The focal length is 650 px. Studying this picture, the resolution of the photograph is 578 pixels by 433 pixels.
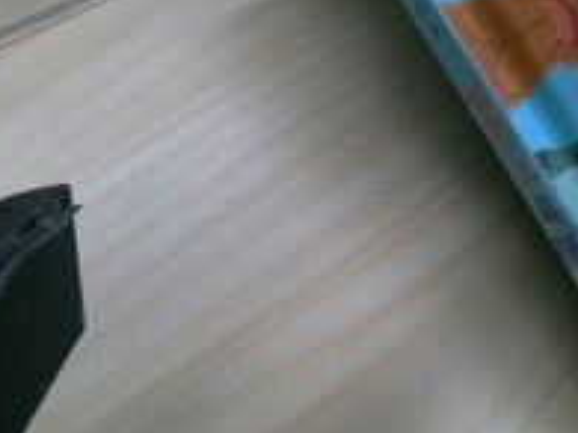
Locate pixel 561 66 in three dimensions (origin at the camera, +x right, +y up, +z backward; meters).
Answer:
(0.059, 0.032, -0.135)

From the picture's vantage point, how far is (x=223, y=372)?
13.1 centimetres

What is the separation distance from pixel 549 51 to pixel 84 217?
107 millimetres

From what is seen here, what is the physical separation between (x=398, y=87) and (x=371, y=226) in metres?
0.04

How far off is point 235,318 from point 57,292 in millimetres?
56

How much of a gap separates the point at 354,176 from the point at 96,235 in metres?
0.06

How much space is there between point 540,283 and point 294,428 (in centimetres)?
6.9

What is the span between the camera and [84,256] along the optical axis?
13.6 centimetres

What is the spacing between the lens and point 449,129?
16.8 centimetres

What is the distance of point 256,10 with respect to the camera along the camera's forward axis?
0.17 metres

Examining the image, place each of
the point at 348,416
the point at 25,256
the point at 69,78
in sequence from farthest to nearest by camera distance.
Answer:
the point at 69,78, the point at 348,416, the point at 25,256

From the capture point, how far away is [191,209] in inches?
5.73

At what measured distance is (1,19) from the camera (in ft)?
0.52

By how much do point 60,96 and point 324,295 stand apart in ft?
0.26

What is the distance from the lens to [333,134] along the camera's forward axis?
0.16 m

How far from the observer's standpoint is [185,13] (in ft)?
0.56

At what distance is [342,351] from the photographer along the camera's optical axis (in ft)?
0.45

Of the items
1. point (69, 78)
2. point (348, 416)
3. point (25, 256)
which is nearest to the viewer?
point (25, 256)

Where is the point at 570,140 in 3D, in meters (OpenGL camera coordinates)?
(0.060, 0.016, -0.134)

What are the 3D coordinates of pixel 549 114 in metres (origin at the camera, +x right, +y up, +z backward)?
(0.056, 0.022, -0.135)

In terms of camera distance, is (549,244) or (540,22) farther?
(549,244)

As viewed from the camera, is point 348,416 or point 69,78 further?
point 69,78
